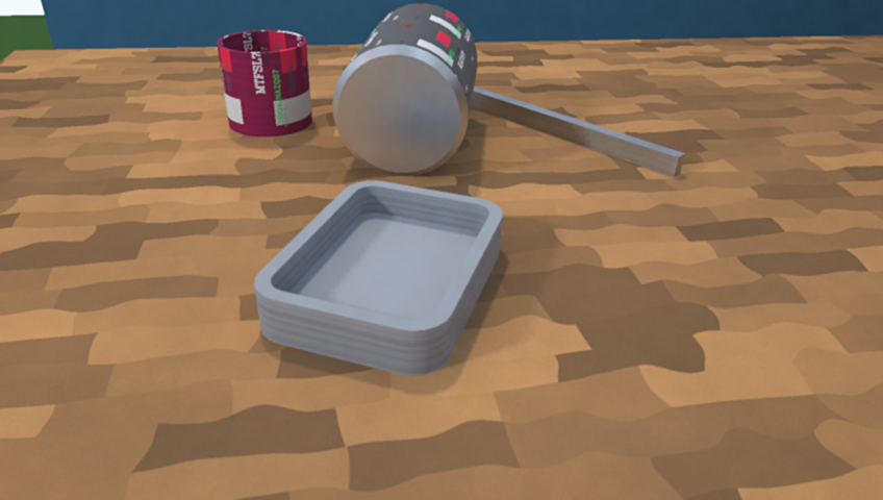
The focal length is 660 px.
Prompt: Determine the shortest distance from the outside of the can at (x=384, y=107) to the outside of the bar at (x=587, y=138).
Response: 17 mm

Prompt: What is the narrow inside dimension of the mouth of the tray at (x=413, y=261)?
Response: 65 mm

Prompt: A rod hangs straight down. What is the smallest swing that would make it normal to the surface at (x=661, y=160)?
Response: 90 deg

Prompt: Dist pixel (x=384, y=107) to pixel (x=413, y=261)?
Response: 104 mm

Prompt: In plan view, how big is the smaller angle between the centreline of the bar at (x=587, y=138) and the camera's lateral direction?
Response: 44 deg

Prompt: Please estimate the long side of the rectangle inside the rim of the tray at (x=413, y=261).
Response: 93 mm

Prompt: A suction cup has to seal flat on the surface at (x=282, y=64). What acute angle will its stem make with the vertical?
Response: 90 deg

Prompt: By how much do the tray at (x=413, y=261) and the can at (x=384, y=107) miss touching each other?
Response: 46 mm

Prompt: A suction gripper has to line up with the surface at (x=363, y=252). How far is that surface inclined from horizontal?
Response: 0 deg

